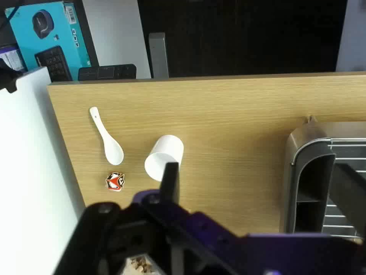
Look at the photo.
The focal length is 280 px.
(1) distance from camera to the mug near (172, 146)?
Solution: The camera is 58.9cm from the mug near (172, 146).
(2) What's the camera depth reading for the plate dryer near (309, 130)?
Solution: The camera is 49.0cm from the plate dryer near (309, 130).
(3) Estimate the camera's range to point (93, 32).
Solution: Approximately 82.5cm.
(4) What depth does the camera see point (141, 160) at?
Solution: It's roughly 67.7cm from the lens.
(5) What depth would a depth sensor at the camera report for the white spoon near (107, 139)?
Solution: Looks like 65.2cm.
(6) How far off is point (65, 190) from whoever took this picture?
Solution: Maybe 81.7cm.
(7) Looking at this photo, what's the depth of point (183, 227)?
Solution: 9.1cm, roughly.
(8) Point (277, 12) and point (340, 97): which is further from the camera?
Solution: Point (277, 12) is deeper.
